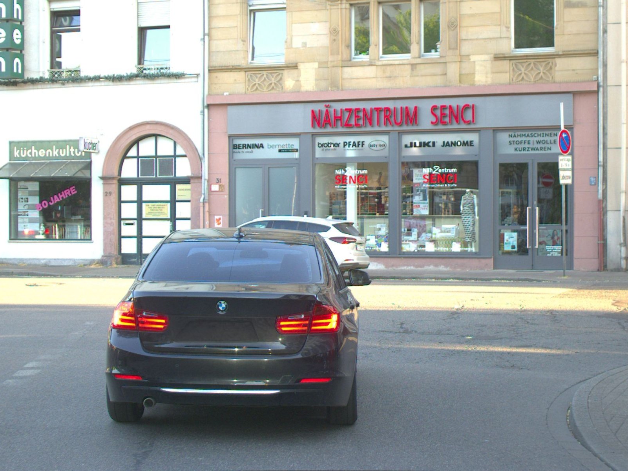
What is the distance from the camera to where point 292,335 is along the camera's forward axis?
880 centimetres

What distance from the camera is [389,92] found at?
3464 cm

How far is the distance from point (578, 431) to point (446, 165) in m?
28.6

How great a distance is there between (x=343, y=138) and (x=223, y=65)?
13.0ft

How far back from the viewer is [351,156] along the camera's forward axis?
116ft

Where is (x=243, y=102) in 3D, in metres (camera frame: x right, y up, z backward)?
(-1.89, 3.56, -36.13)

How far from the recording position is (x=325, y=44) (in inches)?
1395

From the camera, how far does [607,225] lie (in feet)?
108

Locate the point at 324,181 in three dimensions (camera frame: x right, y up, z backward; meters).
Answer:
(0.28, 1.41, -35.55)

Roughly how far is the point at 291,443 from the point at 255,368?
0.77 m

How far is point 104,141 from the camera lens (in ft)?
123

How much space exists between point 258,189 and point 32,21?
8.19m

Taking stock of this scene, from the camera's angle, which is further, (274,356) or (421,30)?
(421,30)

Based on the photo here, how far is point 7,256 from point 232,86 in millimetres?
8692

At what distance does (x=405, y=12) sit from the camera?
133 ft

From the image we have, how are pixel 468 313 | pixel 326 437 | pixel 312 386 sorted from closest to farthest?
1. pixel 312 386
2. pixel 326 437
3. pixel 468 313

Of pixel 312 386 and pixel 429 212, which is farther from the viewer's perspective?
pixel 429 212

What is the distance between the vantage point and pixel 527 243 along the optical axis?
3367 cm

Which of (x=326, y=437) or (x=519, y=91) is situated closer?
(x=326, y=437)

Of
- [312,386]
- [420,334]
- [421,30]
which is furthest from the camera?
[421,30]

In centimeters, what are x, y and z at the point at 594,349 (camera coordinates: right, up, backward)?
(317, -128, -1521)

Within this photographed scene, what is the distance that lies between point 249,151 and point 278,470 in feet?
93.5

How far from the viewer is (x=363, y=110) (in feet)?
115
